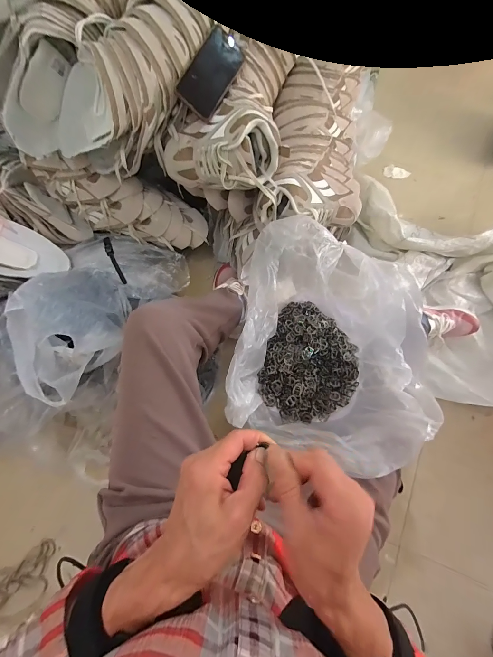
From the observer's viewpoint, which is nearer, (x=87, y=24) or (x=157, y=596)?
(x=157, y=596)

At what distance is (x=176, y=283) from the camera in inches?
30.17

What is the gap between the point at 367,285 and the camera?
49.1 centimetres

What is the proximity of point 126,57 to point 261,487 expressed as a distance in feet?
2.272

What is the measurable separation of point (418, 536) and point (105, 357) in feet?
2.971

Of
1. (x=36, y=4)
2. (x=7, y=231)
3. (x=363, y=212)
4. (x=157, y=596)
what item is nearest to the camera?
(x=157, y=596)

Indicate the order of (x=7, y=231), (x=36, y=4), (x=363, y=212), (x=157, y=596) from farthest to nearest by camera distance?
(x=363, y=212), (x=7, y=231), (x=36, y=4), (x=157, y=596)

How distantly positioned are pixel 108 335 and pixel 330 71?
2.469 ft

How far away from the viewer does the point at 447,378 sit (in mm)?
776

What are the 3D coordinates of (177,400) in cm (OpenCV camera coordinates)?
(-10.1, 10.5, 41.8)

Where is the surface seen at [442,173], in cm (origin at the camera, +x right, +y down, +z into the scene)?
(73.7, -58.2, 107.7)

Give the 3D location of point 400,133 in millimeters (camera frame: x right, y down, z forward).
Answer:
(593, -753, 1105)

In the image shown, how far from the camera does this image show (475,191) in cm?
103.2

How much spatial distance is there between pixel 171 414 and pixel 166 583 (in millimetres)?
228

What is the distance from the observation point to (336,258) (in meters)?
0.546

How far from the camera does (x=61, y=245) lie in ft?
2.482

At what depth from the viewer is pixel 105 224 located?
759 millimetres

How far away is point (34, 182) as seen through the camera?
2.463 ft

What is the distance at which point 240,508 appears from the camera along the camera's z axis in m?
0.207

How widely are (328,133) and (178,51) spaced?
33.7 centimetres

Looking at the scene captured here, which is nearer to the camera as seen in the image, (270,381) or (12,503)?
(270,381)

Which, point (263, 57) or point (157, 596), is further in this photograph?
point (263, 57)

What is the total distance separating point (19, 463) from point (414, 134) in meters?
1.676
